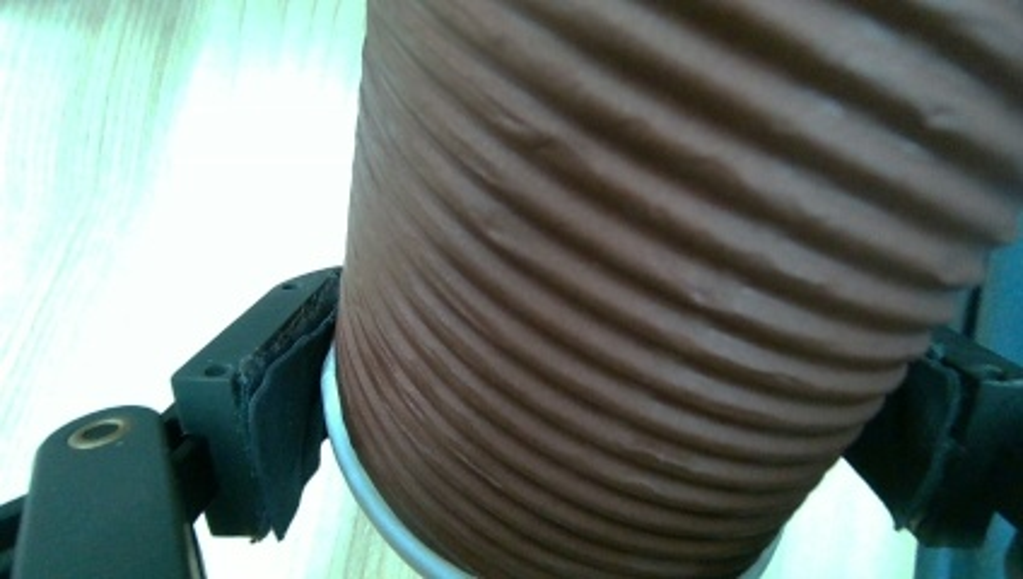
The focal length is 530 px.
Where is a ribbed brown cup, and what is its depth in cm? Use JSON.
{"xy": [686, 189], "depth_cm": 4.1}
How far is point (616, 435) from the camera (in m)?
0.051
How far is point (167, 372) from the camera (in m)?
0.140
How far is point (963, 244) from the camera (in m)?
0.046
